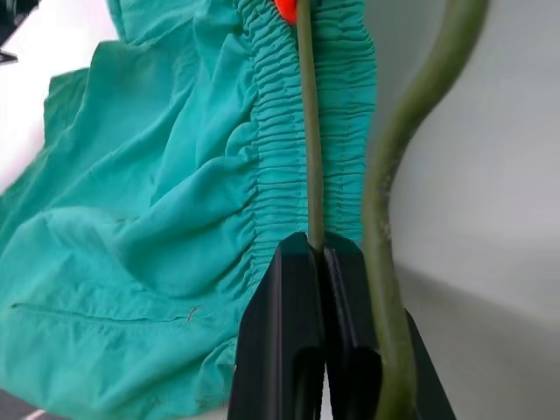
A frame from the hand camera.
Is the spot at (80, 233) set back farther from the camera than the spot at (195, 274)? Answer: yep
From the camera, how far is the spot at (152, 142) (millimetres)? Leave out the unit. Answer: 190
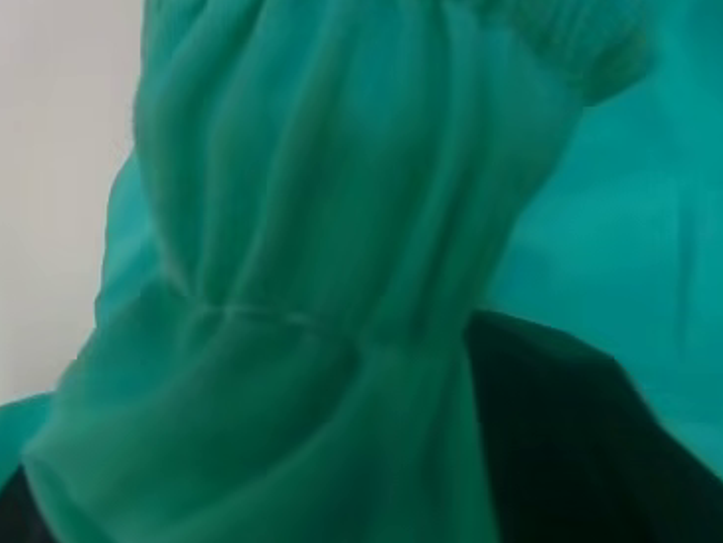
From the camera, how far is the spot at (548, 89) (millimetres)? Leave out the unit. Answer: 74
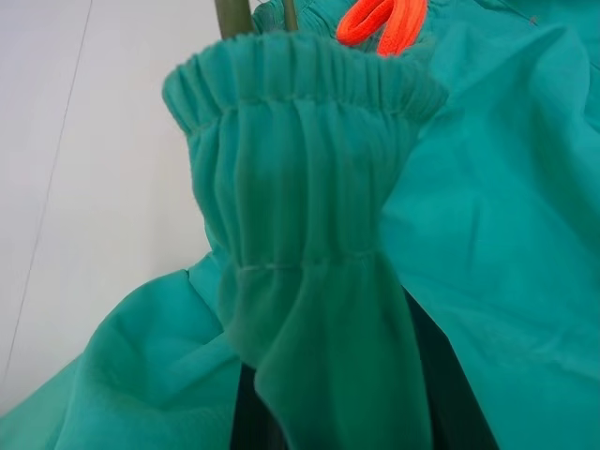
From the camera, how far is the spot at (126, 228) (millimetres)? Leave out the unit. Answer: 226
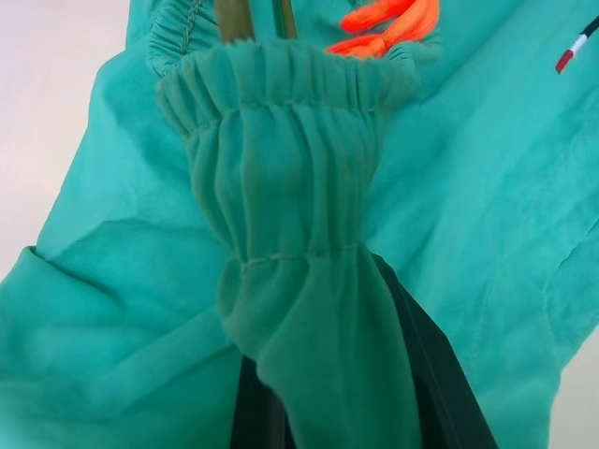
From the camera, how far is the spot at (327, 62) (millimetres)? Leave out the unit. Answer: 67
